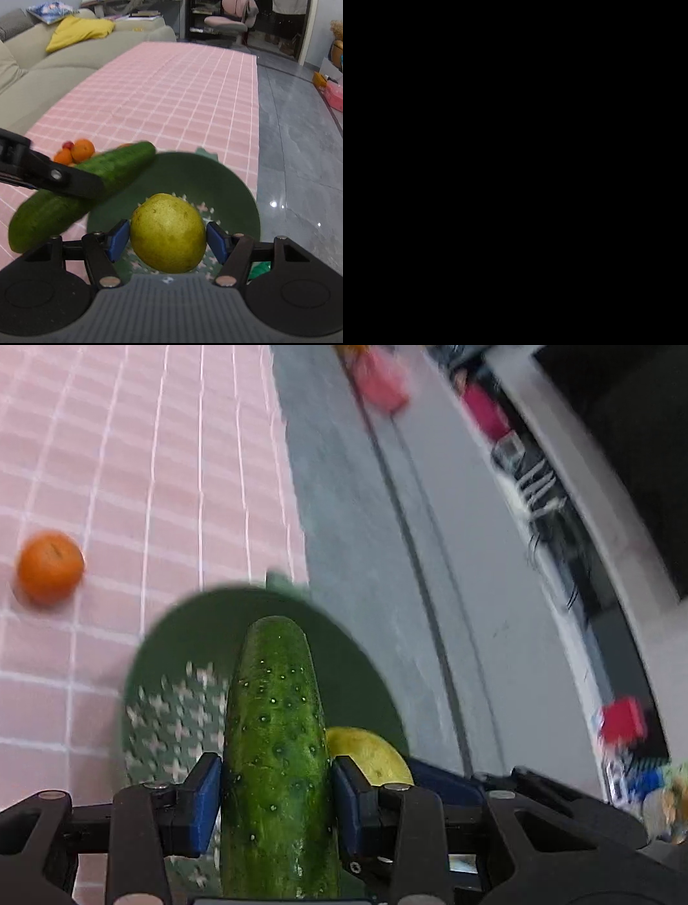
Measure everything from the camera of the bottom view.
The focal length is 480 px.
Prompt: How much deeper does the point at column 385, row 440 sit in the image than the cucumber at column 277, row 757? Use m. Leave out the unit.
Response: 1.76

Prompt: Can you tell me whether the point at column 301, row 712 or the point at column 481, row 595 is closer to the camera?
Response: point at column 301, row 712

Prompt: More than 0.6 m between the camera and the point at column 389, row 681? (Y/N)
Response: Y

